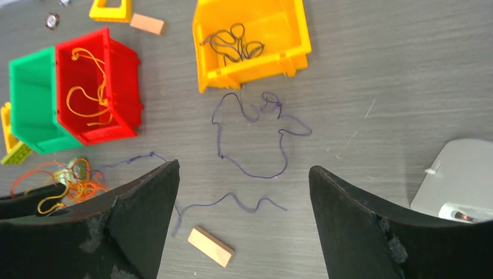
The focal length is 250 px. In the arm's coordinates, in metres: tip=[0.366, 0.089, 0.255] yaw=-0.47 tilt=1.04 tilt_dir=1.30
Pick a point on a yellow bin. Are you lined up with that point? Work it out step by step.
Yellow bin: pixel (256, 66)
Spot straight below the gripper: (298, 171)
Gap right in the picture ≈ -0.042 m
Gap up in the picture ≈ 0.137 m
Picture right, in the arm's axes = (cos(yaw), sin(yaw)) = (cos(-0.47), sin(-0.47)) = (0.892, -0.453)
Picture up, in the arm's axes = (-sin(yaw), cos(yaw)) = (0.453, 0.892)
Move = gap right · picture right + gap up · picture up = -0.042 · (0.892, -0.453) + 0.137 · (0.453, 0.892) = (0.025, 0.141) m
Target = tip + move = (0.366, 0.089) + (0.025, 0.141) = (0.391, 0.230) m
Length of the move = √(0.025² + 0.141²) = 0.143 m
Lined up (within 0.02 m)? 0.143 ≥ 0.02, so no
